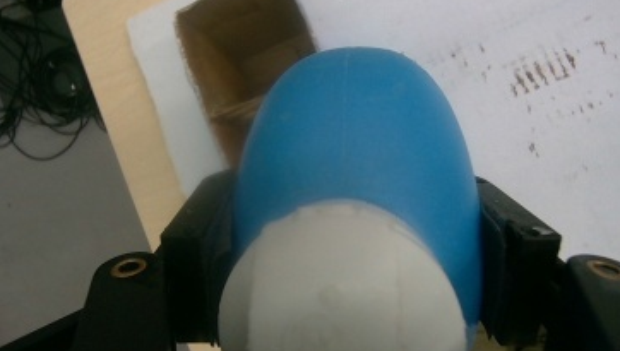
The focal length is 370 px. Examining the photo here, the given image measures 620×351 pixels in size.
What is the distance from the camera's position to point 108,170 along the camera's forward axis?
3.942 ft

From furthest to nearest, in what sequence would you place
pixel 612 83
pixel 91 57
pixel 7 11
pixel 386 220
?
pixel 7 11 > pixel 91 57 > pixel 612 83 > pixel 386 220

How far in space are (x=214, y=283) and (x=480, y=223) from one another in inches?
2.44

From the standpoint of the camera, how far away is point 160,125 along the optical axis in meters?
0.50

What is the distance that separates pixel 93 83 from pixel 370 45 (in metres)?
0.39

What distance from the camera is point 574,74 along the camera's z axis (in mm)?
410

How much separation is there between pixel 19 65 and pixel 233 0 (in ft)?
4.08

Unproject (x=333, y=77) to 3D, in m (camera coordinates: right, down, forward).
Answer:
(0.005, -0.023, 0.088)

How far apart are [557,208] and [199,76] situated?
407 mm

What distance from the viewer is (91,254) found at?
1.23 meters

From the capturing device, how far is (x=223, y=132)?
0.32m

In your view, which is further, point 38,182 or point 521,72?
point 38,182

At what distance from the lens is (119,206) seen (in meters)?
1.20

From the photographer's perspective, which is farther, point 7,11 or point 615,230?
point 7,11

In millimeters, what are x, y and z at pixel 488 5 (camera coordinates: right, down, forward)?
(204, -193, 420)

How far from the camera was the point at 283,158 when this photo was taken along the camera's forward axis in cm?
7.9

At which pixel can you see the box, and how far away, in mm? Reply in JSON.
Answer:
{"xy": [242, 48], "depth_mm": 419}

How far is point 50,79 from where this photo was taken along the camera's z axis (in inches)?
46.23
